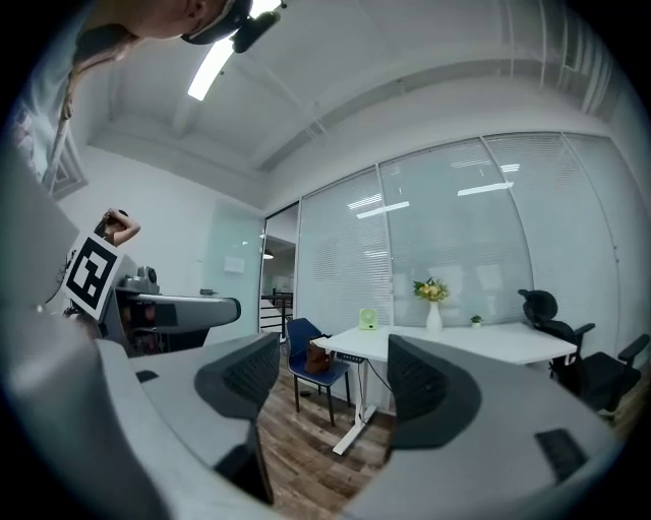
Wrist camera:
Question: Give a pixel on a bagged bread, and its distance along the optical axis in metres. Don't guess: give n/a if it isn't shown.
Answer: n/a

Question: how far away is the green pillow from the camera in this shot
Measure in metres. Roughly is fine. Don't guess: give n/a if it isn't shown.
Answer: n/a

